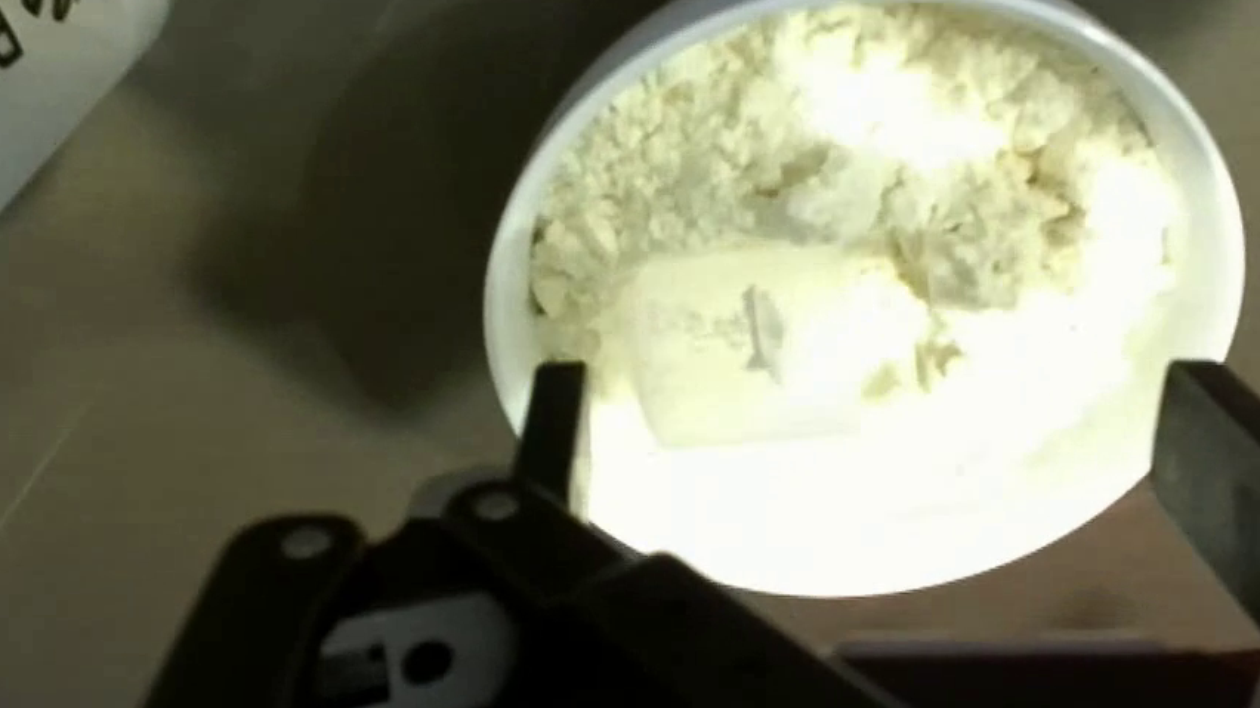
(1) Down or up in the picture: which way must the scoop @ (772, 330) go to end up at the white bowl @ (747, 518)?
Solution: Down
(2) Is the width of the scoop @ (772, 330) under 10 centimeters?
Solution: Yep
